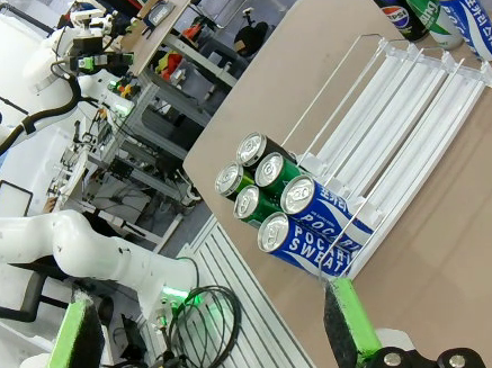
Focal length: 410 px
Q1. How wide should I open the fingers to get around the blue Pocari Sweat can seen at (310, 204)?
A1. ~5.1cm

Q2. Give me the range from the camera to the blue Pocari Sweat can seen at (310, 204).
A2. ~46.8cm

